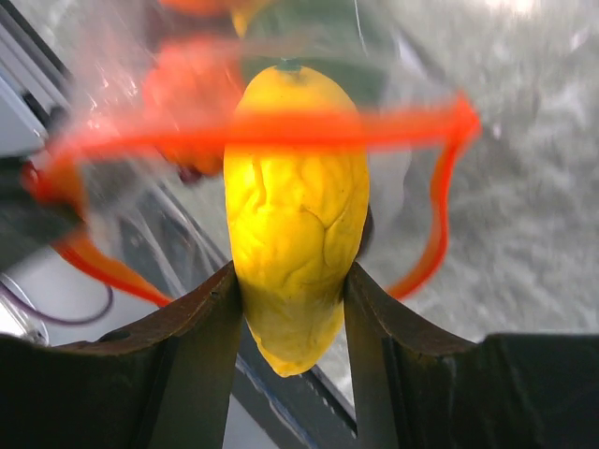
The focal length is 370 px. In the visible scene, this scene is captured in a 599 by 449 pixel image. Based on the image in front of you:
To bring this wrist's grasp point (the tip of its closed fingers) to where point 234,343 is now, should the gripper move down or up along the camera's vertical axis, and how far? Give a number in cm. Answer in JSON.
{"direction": "down", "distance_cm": 2.3}

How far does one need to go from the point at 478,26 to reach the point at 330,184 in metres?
0.175

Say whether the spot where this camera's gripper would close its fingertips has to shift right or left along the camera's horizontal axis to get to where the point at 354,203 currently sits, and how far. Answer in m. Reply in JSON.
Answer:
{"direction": "right", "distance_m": 0.019}

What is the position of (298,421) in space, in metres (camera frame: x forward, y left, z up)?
(0.398, 0.009, -0.217)

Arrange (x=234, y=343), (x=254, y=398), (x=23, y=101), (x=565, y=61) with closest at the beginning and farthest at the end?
(x=234, y=343), (x=565, y=61), (x=254, y=398), (x=23, y=101)

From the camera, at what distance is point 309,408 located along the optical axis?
1.258ft

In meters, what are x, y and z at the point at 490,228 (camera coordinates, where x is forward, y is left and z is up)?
(0.239, -0.121, -0.004)

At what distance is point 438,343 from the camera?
0.224 feet

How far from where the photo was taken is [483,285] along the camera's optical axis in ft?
0.834

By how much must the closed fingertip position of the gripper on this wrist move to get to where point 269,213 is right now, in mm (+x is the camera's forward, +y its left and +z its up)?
(-48, 5, 21)

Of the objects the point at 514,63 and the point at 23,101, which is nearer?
the point at 514,63

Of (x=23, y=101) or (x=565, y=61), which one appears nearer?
(x=565, y=61)

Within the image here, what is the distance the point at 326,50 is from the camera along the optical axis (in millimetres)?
234

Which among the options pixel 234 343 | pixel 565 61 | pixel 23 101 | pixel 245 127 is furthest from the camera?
pixel 23 101

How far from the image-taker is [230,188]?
0.105m

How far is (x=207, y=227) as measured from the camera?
374 mm

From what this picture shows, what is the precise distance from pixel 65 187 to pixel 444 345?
10.6cm

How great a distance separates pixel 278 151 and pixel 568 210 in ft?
0.665

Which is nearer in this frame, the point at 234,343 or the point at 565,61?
the point at 234,343

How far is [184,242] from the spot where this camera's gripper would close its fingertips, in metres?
0.278

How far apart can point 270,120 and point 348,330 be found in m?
0.079

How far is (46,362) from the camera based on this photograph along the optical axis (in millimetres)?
41

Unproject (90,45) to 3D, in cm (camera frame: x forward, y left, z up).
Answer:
(37.1, 22.1, 18.1)

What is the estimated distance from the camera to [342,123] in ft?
0.309

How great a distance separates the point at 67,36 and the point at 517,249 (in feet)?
1.538

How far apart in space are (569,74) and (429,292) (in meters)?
0.163

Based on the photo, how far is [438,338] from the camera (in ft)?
0.238
